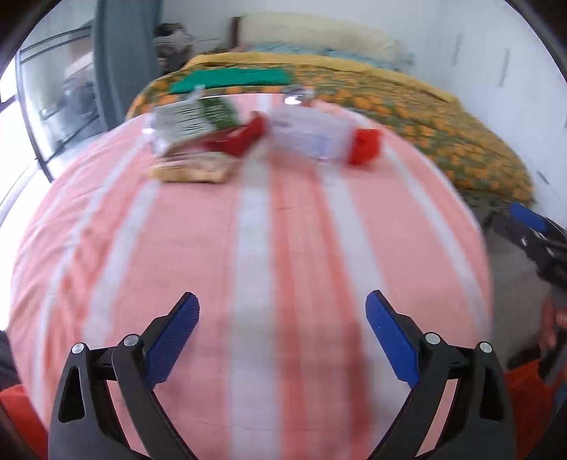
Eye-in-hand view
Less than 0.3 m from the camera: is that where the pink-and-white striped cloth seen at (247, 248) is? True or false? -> true
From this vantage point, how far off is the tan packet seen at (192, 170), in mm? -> The camera is 186 mm from the tan packet seen at (192, 170).
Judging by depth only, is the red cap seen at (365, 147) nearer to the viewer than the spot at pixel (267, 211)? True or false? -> false
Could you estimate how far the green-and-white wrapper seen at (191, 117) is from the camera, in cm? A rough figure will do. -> 19 cm, roughly.
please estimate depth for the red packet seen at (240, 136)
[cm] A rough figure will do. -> 22 cm.
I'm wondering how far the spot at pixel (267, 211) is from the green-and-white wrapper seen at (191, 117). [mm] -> I get 136 mm.
